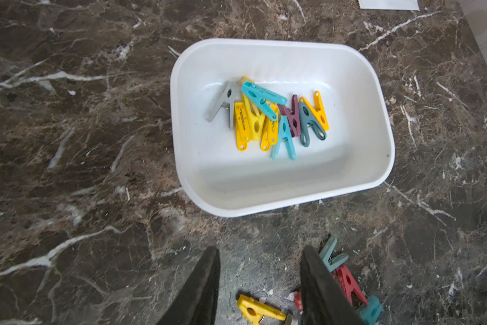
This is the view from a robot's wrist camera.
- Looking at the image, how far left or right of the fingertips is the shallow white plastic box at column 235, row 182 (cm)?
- left: 2.9 centimetres
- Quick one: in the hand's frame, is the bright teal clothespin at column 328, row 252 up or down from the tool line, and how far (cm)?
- down: 13.7 centimetres
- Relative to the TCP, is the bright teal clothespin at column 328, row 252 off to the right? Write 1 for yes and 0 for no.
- 1
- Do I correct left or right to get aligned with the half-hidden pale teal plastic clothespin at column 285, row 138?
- right
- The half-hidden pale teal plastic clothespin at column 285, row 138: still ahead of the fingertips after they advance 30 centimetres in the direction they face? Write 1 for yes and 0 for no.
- 0
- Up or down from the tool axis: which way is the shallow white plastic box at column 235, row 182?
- down
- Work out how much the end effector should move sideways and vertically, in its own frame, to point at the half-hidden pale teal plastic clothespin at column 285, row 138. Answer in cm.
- right: 3.4 centimetres / down: 2.7 centimetres
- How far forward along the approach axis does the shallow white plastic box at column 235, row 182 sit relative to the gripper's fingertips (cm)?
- 13.5 centimetres
